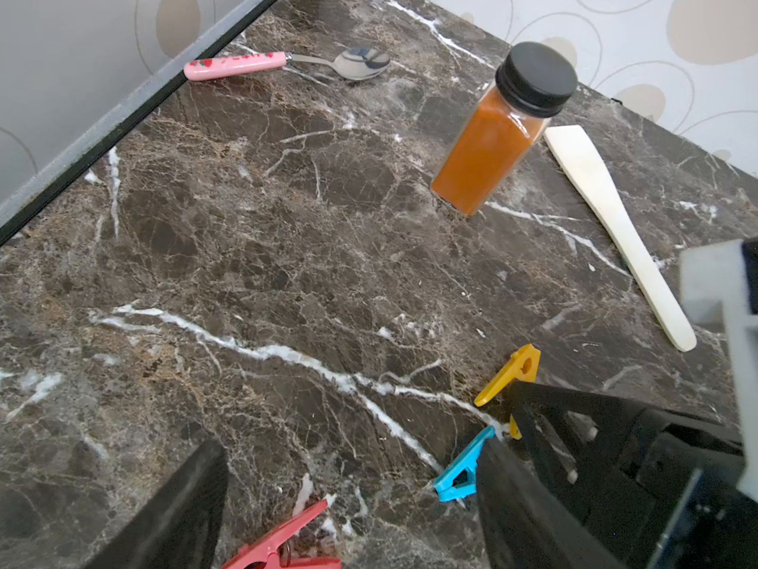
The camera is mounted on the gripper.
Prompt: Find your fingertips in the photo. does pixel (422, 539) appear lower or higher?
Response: Lower

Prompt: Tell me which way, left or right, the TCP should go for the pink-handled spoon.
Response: Left

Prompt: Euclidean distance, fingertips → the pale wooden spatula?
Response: Approx. 0.319 m

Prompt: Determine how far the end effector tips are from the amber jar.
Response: Approx. 0.195 m

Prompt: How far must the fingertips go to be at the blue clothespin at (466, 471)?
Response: Approx. 0.138 m

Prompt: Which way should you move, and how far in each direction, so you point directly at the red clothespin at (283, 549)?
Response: Left 0.033 m and down 0.109 m

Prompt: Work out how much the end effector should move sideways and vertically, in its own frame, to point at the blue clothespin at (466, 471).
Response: Right 0.068 m and down 0.102 m

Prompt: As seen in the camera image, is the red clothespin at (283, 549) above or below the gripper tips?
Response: Below

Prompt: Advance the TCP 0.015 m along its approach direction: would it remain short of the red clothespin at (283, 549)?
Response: Yes

